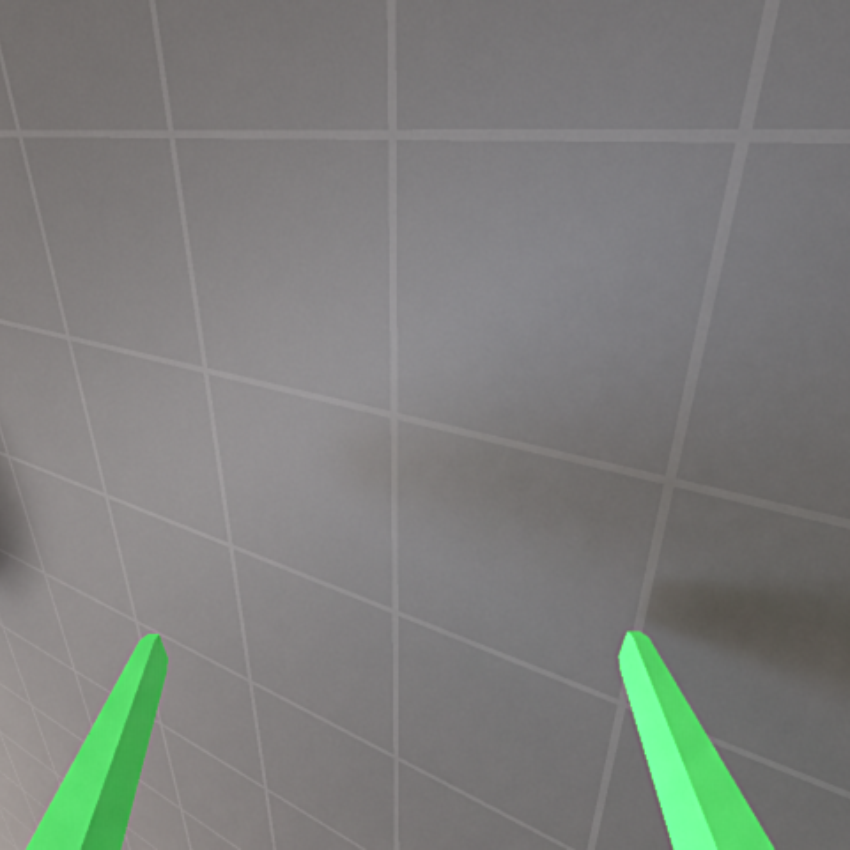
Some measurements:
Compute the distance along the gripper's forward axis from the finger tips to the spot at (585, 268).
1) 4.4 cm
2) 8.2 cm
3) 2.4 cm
3

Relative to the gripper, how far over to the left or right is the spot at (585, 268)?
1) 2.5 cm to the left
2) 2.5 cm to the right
2

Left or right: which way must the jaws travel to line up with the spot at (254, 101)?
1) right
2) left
2

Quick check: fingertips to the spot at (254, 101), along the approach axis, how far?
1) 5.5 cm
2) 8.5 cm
1

